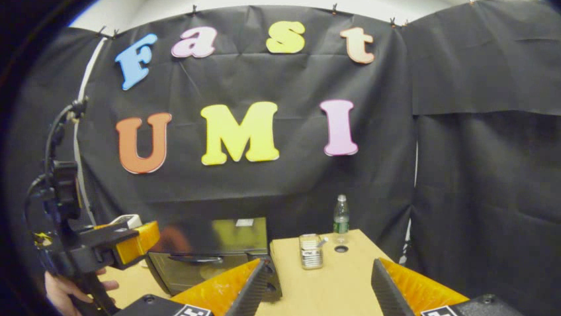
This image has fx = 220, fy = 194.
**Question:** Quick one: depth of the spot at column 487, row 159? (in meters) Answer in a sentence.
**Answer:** Measured from the camera, the spot at column 487, row 159 is 0.555 m away.

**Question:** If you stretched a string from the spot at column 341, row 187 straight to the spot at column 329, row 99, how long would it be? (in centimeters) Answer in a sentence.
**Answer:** distance from the spot at column 341, row 187 to the spot at column 329, row 99 is roughly 49.6 cm

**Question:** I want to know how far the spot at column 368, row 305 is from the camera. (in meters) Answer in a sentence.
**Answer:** The camera is separated from the spot at column 368, row 305 by 0.386 m.

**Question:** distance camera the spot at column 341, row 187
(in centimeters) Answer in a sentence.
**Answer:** The depth of the spot at column 341, row 187 is 99.6 cm.

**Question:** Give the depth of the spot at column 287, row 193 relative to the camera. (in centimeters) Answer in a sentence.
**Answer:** The z-distance from the camera to the spot at column 287, row 193 is 97.3 cm.

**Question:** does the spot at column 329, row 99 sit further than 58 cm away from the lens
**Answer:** yes

